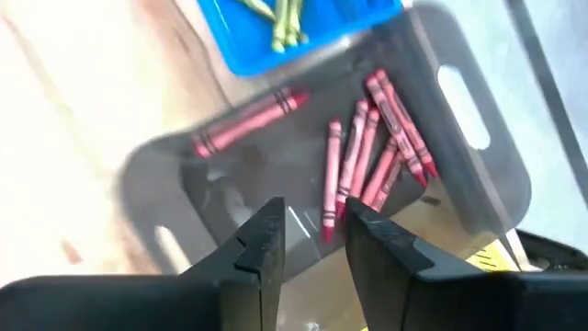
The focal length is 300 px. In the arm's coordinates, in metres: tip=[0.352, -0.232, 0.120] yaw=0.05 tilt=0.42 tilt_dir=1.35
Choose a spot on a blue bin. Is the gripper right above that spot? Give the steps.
Blue bin: pixel (333, 17)
Spot straight below the gripper: (287, 194)
Gap right in the image: about 0.035 m
Gap up in the image: about 0.134 m
Image right, in the arm's axes = (cos(yaw), sin(yaw)) = (cos(0.05), sin(0.05)) = (0.999, 0.050)
Image up, in the arm's axes = (-sin(yaw), cos(yaw)) = (-0.050, 0.999)
Move = gap right * image right + gap up * image up = 0.035 * (0.999, 0.050) + 0.134 * (-0.050, 0.999) = (0.028, 0.136) m
New position = tip + move = (0.352, -0.232) + (0.028, 0.136) = (0.380, -0.096) m
Distance to move = sqrt(0.028^2 + 0.136^2) = 0.139 m
Lined up (within 0.02 m)? 0.139 >= 0.02, so no
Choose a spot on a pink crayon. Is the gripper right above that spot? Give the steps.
Pink crayon: pixel (333, 145)
Spot straight below the gripper: (287, 194)
Gap right in the image: about 0.035 m
Gap up in the image: about 0.036 m
Image right, in the arm's axes = (cos(yaw), sin(yaw)) = (cos(0.05), sin(0.05)) = (0.999, 0.050)
Image up, in the arm's axes = (-sin(yaw), cos(yaw)) = (-0.050, 0.999)
Move = gap right * image right + gap up * image up = 0.035 * (0.999, 0.050) + 0.036 * (-0.050, 0.999) = (0.033, 0.038) m
New position = tip + move = (0.352, -0.232) + (0.033, 0.038) = (0.385, -0.194) m
Distance to move = sqrt(0.033^2 + 0.038^2) = 0.050 m
Lined up (within 0.02 m)? 0.050 >= 0.02, so no
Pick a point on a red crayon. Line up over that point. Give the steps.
Red crayon: pixel (402, 116)
Spot straight below the gripper: (287, 194)
Gap right in the image: about 0.087 m
Gap up in the image: about 0.060 m
Image right, in the arm's axes = (cos(yaw), sin(yaw)) = (cos(0.05), sin(0.05)) = (0.999, 0.050)
Image up, in the arm's axes = (-sin(yaw), cos(yaw)) = (-0.050, 0.999)
Move = gap right * image right + gap up * image up = 0.087 * (0.999, 0.050) + 0.060 * (-0.050, 0.999) = (0.084, 0.064) m
New position = tip + move = (0.352, -0.232) + (0.084, 0.064) = (0.436, -0.168) m
Distance to move = sqrt(0.084^2 + 0.064^2) = 0.106 m
Lined up already (within 0.02 m)? 0.106 >= 0.02, so no
